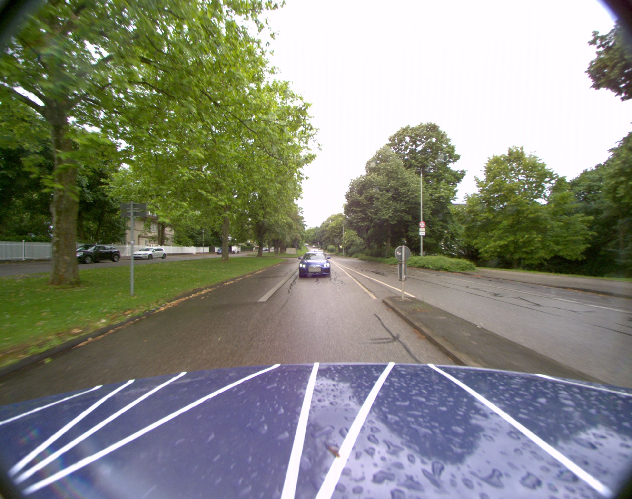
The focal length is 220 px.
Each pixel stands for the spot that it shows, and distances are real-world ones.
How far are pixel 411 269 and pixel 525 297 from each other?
36.5 ft

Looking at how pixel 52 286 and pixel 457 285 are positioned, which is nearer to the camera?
pixel 52 286

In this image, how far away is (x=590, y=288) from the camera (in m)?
9.76

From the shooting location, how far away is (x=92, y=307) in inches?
235

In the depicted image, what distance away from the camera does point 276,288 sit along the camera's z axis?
983 centimetres

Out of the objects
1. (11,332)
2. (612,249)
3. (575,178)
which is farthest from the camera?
(575,178)

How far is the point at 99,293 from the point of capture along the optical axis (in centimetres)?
724

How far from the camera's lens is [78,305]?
5.96 meters

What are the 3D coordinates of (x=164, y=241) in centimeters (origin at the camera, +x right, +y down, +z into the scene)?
(-2584, -185, 3757)

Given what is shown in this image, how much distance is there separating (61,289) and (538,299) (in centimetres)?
1592

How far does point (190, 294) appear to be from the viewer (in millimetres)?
8276

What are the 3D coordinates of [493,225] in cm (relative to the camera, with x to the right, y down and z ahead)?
(1570, -239, 1982)

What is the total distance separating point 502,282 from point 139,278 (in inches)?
733

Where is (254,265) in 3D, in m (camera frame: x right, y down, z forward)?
(-5.92, 1.25, 20.88)

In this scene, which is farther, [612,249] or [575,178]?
[575,178]

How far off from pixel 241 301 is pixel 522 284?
1362cm

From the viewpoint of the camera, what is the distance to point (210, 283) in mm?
10365

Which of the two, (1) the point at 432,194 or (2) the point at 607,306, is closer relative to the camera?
(2) the point at 607,306

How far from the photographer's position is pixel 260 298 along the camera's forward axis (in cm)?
800

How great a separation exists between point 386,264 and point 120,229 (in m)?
33.4

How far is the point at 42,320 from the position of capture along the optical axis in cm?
483

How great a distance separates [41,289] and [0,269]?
1229cm

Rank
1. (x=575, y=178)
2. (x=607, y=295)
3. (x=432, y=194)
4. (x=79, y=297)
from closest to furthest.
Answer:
(x=79, y=297) → (x=607, y=295) → (x=432, y=194) → (x=575, y=178)
